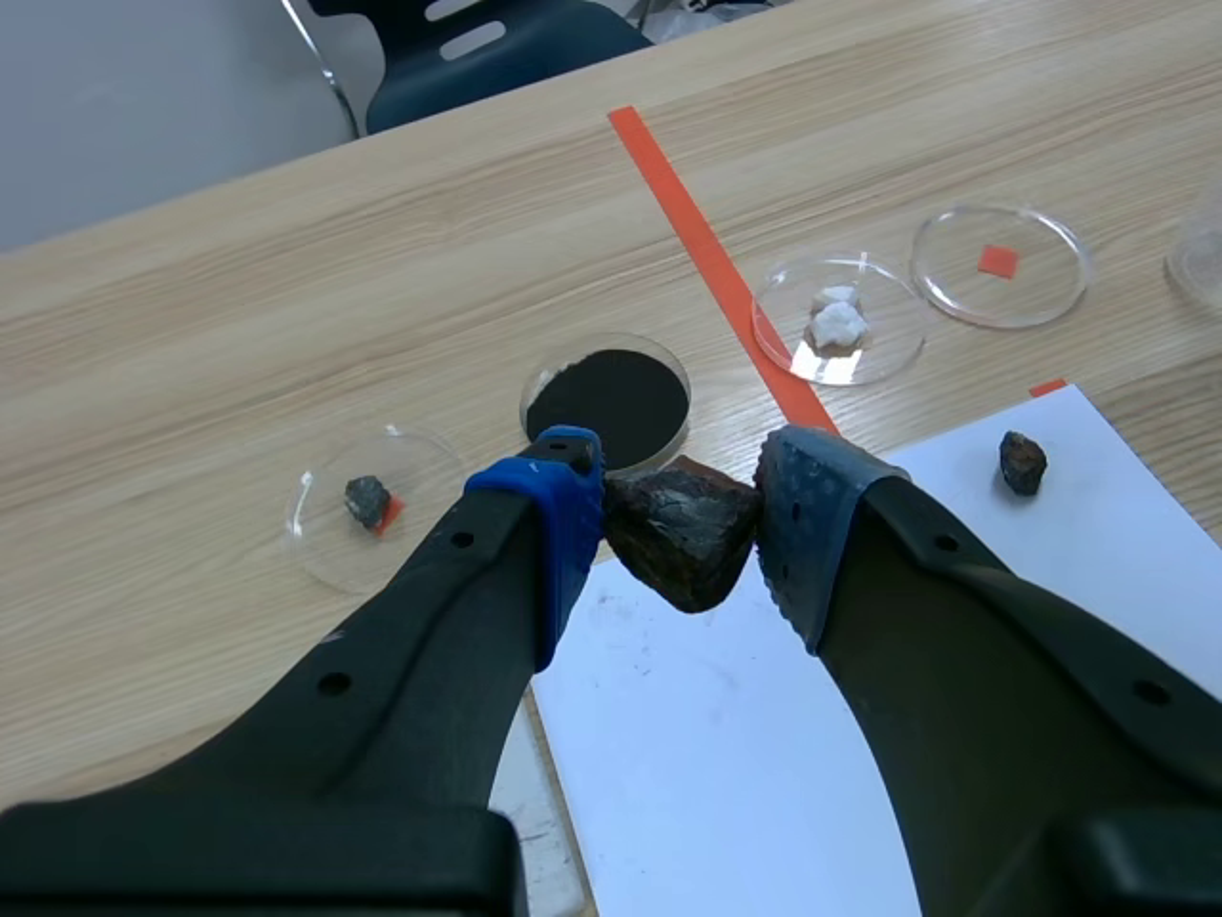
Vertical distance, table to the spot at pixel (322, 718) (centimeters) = 25.0
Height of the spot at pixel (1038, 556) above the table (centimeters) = 0.0
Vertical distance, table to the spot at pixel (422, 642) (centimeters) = 24.2
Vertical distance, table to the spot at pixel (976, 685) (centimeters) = 22.7
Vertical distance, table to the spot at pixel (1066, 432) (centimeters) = 0.0
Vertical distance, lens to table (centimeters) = 32.0
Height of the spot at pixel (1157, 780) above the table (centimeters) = 24.7
